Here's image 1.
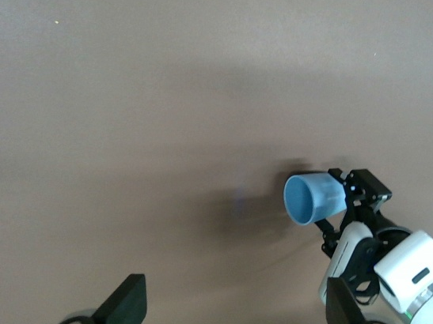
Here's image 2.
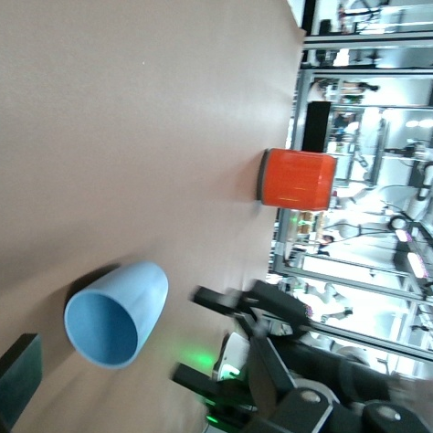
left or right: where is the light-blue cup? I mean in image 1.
Right.
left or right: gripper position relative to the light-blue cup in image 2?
Right.
